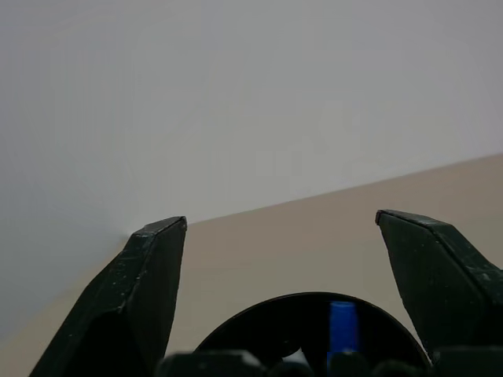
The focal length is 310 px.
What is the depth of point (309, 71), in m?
0.51
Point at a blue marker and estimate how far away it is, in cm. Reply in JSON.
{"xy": [342, 325], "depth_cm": 20.5}
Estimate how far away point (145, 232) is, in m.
0.08
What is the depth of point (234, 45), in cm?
50.7
